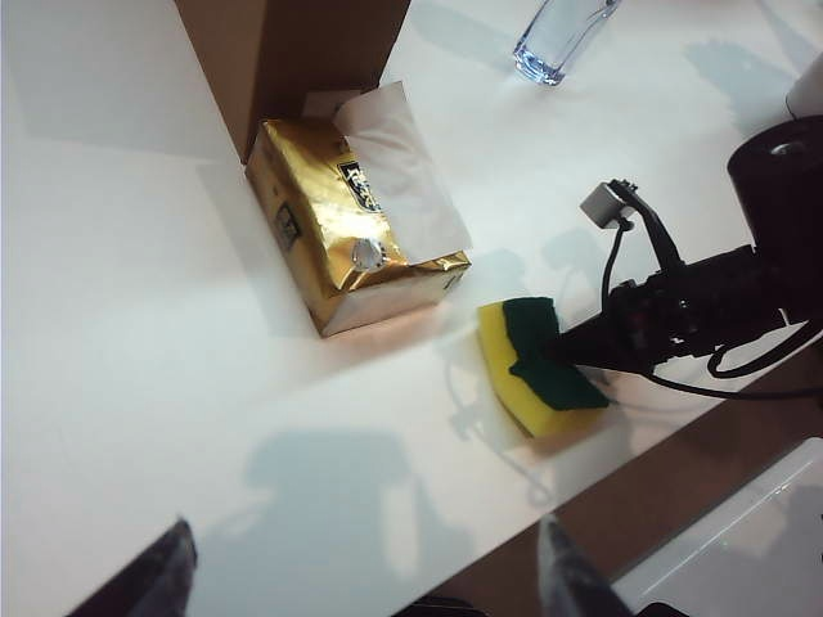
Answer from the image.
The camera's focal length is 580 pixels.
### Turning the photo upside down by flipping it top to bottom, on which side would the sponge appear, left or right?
Right

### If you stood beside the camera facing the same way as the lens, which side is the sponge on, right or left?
Right

